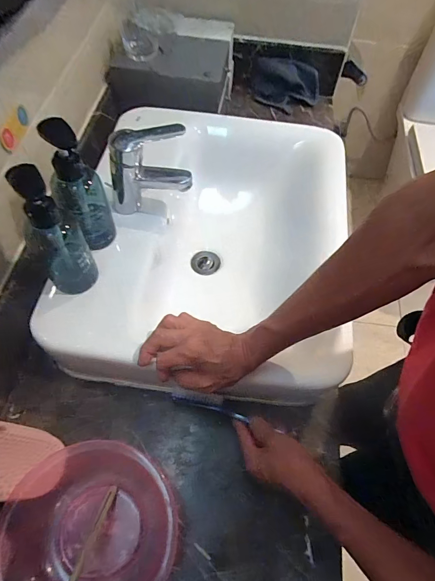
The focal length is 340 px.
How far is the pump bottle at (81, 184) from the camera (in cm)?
45.2
